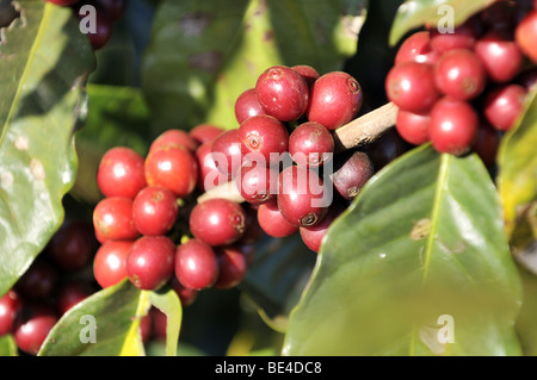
1. Work out how far the small twig @ 343,143 is from the camera's viewpoint. I need it in cm. Just the number.
21.0
2. How far is the red coffee cherry @ 302,195 from where the picture was taken? I need it in cm. Just the number.
20.5
3. Which sits closer to the camera, the cluster of coffee cherries @ 239,166 or pixel 463,103, in this frame?
pixel 463,103
4. Say whether pixel 303,37 sits closer to the lens than pixel 307,138 does. Return a boolean.
False
5. Tell me the distance between the camera and the green leaf @ 414,267. I need it in cm. Just the number.
20.5
6. distance the small twig @ 343,143 and the red coffee cherry @ 302,195
I need it in cm. Just the number.
1.6
